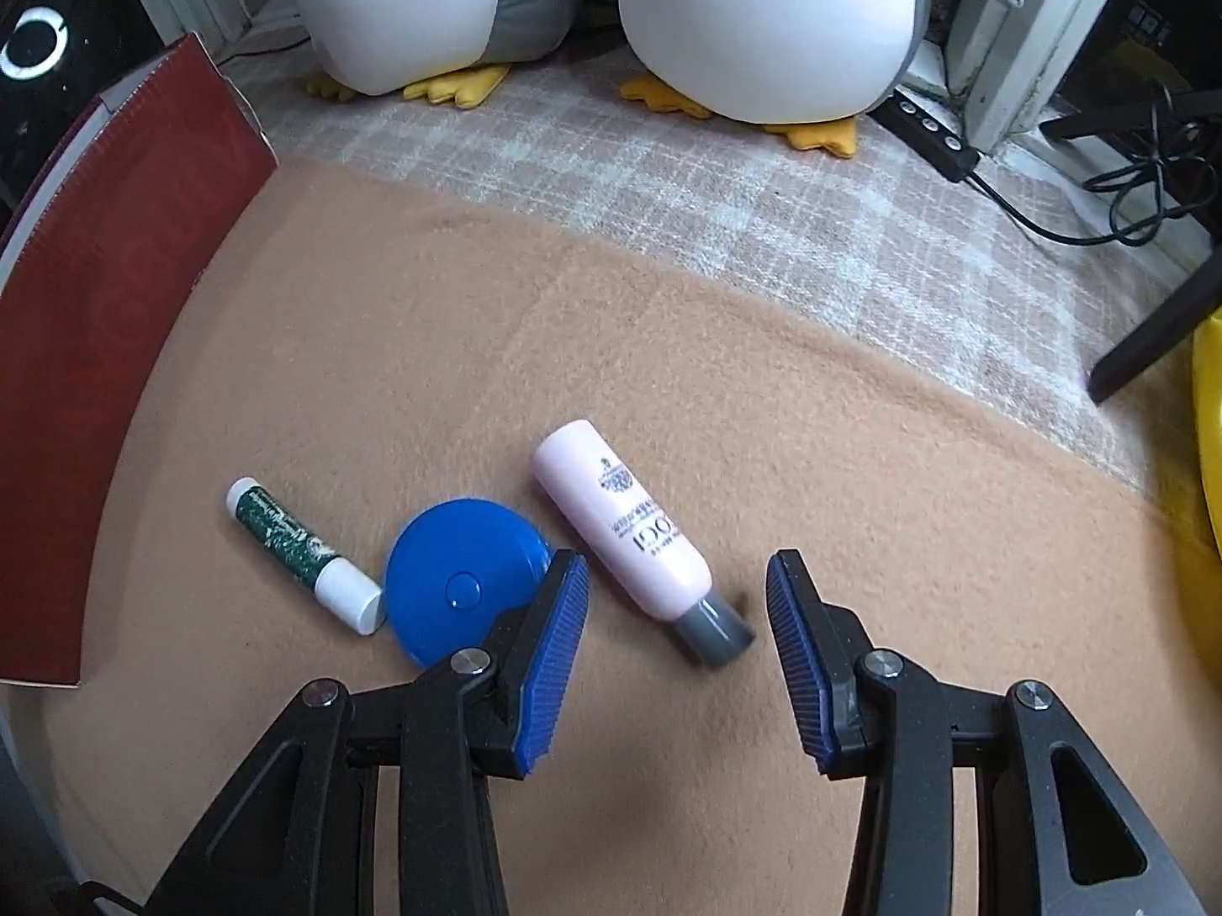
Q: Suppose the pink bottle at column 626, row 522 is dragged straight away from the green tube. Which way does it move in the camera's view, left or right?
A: Right
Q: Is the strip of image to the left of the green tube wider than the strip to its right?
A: No
